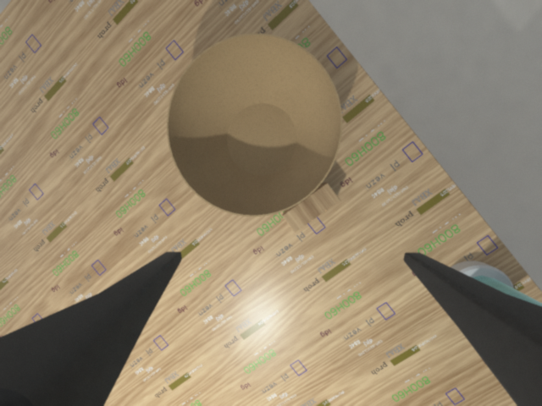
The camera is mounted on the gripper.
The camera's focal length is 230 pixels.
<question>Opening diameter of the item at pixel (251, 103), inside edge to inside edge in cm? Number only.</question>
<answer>20.4</answer>
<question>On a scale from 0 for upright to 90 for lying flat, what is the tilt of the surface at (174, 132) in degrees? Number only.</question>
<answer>13</answer>
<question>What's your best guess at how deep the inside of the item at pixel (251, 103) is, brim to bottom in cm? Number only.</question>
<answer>8.0</answer>
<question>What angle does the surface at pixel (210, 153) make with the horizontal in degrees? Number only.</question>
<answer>50</answer>
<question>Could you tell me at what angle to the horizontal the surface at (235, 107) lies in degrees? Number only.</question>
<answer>43</answer>
